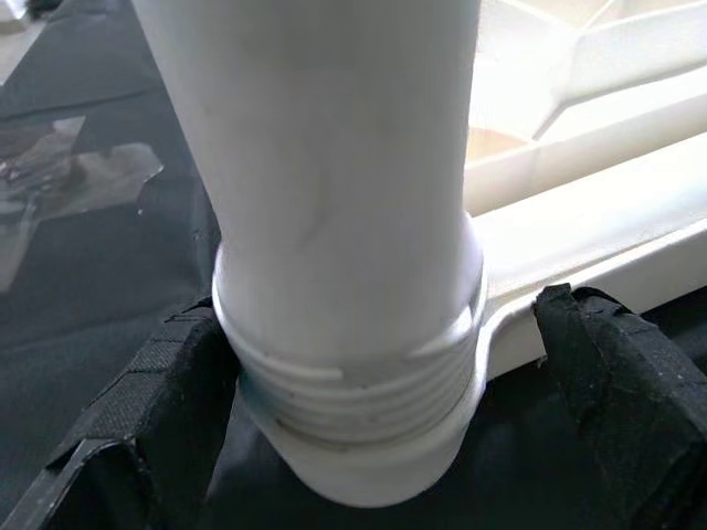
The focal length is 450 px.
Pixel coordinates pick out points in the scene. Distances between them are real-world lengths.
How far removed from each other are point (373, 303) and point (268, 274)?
0.015m

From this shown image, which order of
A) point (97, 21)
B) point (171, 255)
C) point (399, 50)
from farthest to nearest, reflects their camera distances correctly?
point (97, 21) > point (171, 255) > point (399, 50)

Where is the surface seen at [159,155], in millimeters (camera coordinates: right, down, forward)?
(-104, -57, 237)

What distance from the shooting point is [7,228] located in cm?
20.6

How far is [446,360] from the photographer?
0.071m

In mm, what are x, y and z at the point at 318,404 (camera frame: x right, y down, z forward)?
(-6, 23, 72)

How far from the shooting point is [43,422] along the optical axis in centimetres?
13.3

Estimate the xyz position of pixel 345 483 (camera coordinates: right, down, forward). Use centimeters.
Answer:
(-0.2, 4.2, 8.4)

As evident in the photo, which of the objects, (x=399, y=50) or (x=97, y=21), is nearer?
(x=399, y=50)

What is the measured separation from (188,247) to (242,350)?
0.120 metres

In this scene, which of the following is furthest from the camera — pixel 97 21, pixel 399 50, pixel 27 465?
pixel 97 21

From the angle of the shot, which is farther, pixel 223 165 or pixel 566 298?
pixel 566 298

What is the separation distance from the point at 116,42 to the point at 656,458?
1.458ft

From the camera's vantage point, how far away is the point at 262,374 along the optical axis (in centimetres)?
7.4

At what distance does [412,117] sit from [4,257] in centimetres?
21.1

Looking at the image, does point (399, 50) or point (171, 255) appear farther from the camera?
point (171, 255)

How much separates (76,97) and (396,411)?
1.085ft

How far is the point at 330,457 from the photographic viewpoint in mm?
79

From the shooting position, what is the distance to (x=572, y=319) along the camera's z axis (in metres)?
0.084

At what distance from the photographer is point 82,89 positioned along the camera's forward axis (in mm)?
310

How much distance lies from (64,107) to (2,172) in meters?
0.074

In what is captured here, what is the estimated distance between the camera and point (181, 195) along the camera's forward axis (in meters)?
0.209

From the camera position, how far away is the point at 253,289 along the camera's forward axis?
64mm
